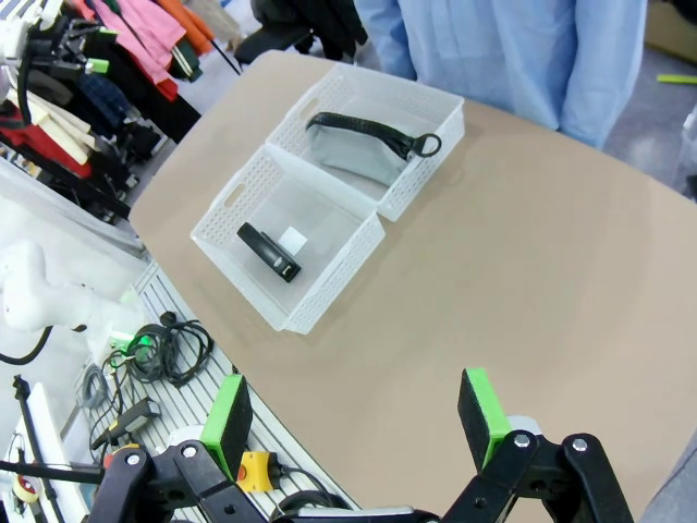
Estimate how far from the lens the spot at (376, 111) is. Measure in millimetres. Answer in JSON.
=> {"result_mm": 693}
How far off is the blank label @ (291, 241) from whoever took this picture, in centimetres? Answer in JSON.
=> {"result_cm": 65.6}
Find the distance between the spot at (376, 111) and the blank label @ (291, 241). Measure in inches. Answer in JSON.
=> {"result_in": 11.3}
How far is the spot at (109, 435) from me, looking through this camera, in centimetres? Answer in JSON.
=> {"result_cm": 78.6}
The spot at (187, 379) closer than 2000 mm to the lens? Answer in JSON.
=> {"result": true}
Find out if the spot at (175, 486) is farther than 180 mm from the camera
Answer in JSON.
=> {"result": false}
